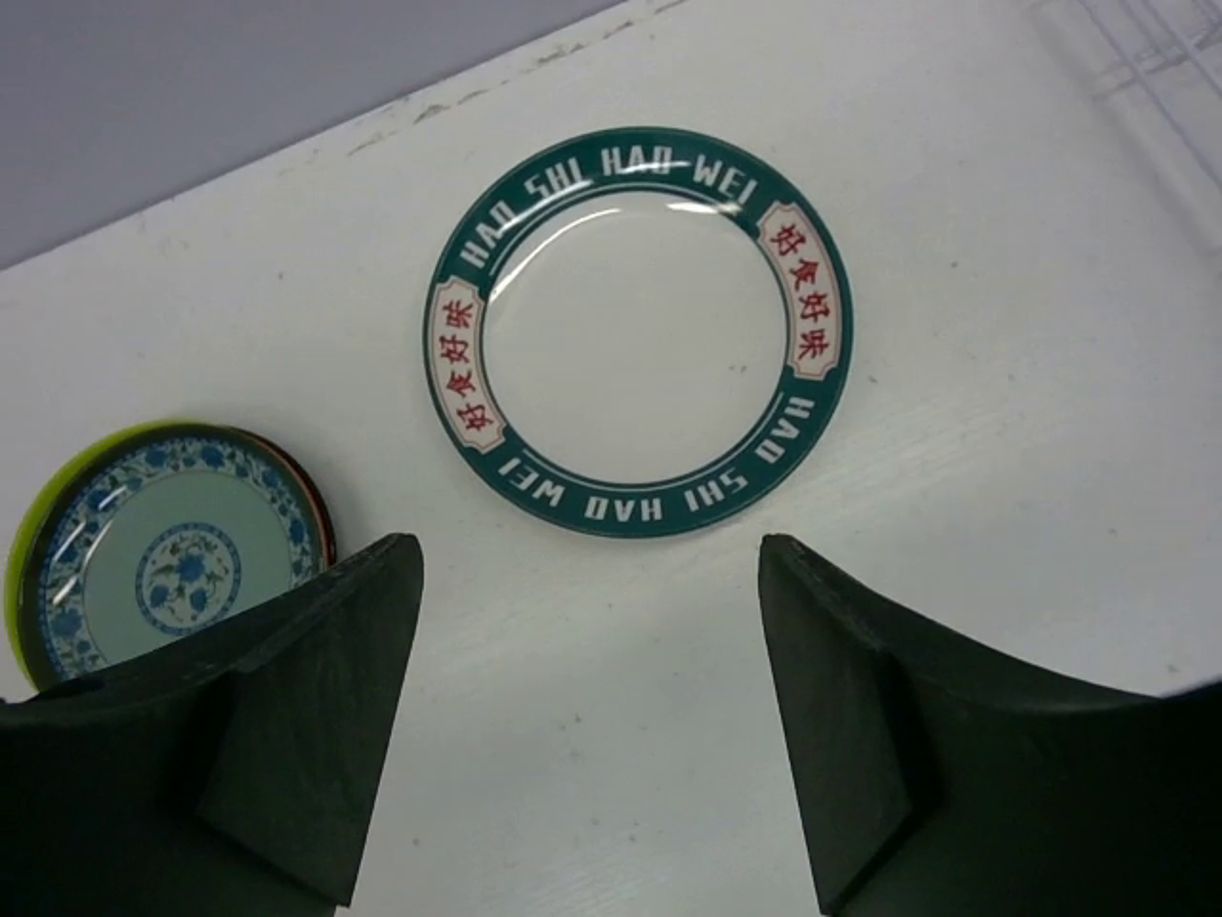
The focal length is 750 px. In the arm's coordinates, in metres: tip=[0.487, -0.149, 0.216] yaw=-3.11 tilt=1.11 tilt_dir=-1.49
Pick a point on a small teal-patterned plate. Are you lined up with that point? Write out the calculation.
Small teal-patterned plate: pixel (188, 524)
Spot straight below the gripper: (650, 599)
Offset right in the picture ~ -0.221 m
Offset up in the picture ~ 0.035 m
Picture right, in the arm's axes = (cos(yaw), sin(yaw)) = (cos(-3.11), sin(-3.11)) = (-1.000, -0.032)
Picture up, in the arm's axes = (-sin(yaw), cos(yaw)) = (0.032, -1.000)
Move = offset right * picture right + offset up * picture up = -0.221 * (-1.000, -0.032) + 0.035 * (0.032, -1.000) = (0.222, -0.028) m
Goal = tip + move = (0.487, -0.149) + (0.222, -0.028) = (0.709, -0.177) m
Length of the move = sqrt(0.222**2 + (-0.028)**2) = 0.224 m
Lined up (within 0.02 m)? 0.224 >= 0.02, so no
